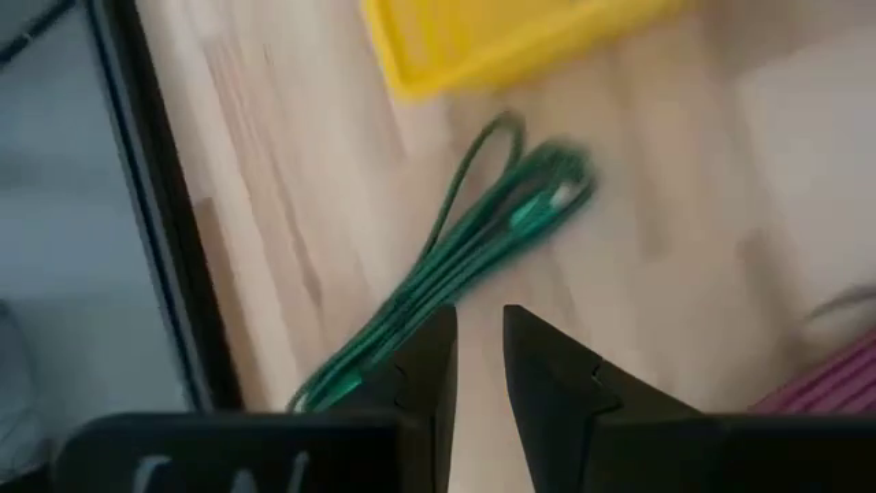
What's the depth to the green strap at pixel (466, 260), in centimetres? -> 18.1
